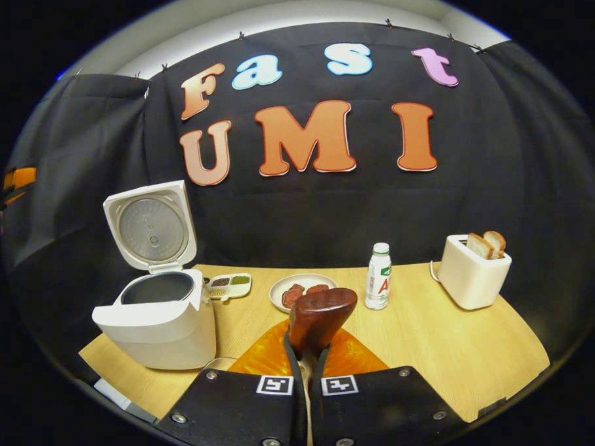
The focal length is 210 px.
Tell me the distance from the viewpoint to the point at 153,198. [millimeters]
The point at 153,198 sits about 379 mm away.
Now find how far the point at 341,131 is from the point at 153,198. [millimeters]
598 mm
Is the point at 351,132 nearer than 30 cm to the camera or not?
No.
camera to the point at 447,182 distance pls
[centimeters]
Maybe 59.2 cm.
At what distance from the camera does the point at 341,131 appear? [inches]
24.8 in or so.
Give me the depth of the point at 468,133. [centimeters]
It's about 50.7 cm away.
